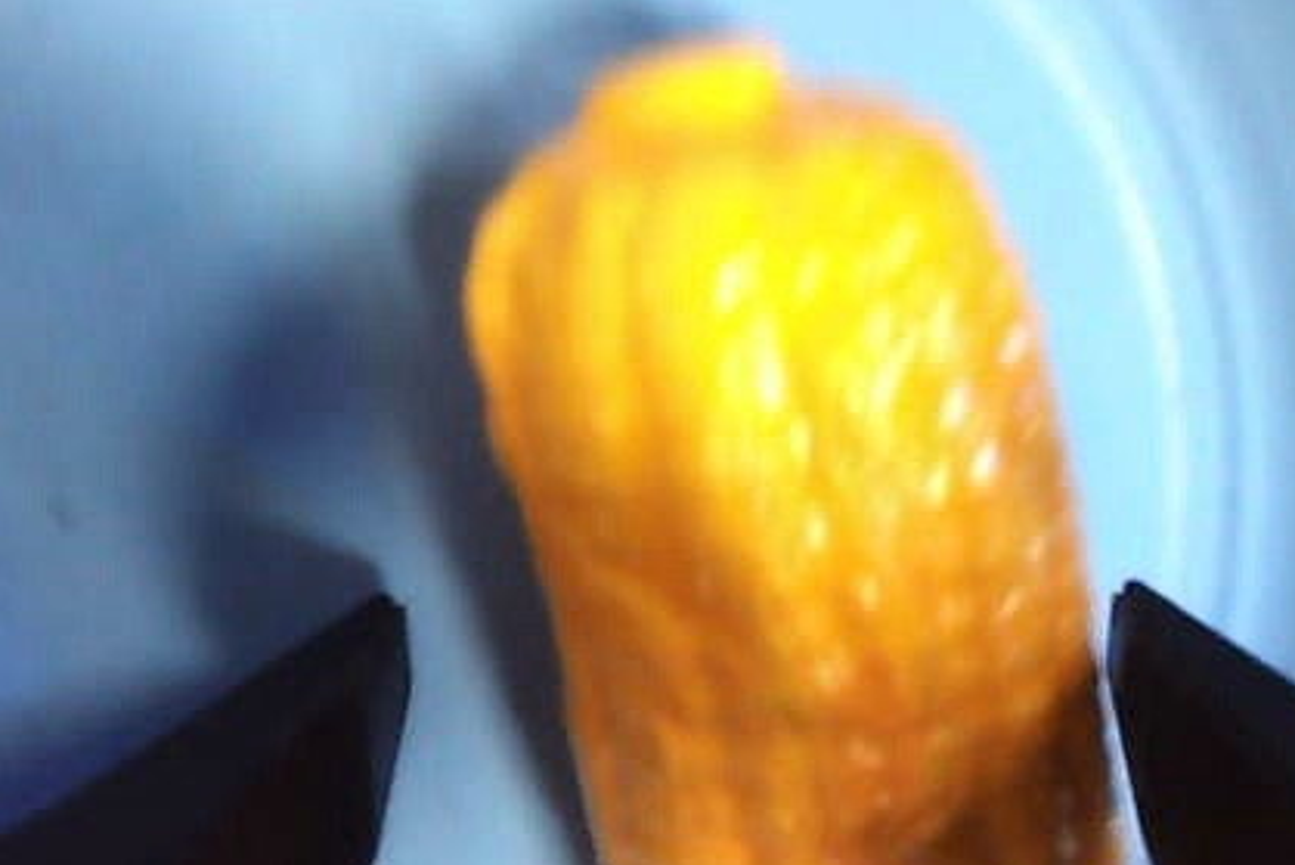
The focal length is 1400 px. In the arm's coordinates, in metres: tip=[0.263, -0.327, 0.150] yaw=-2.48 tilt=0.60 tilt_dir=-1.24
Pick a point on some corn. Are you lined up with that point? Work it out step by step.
Corn: pixel (800, 537)
Spot straight below the gripper: (775, 628)
Offset right in the image ≈ -0.002 m
Offset up in the image ≈ 0.008 m
Image right, in the arm's axes = (cos(yaw), sin(yaw)) = (cos(-2.48), sin(-2.48)) = (-0.789, -0.614)
Image up, in the arm's axes = (-sin(yaw), cos(yaw)) = (0.614, -0.789)
Move = offset right × image right + offset up × image up = -0.002 × (-0.789, -0.614) + 0.008 × (0.614, -0.789) = (0.006, -0.005) m
Target = tip + move = (0.263, -0.327) + (0.006, -0.005) = (0.269, -0.332) m
Length of the move = √(0.006² + (-0.005)²) = 0.008 m
Lined up (within 0.02 m)? 0.008 < 0.02, so yes
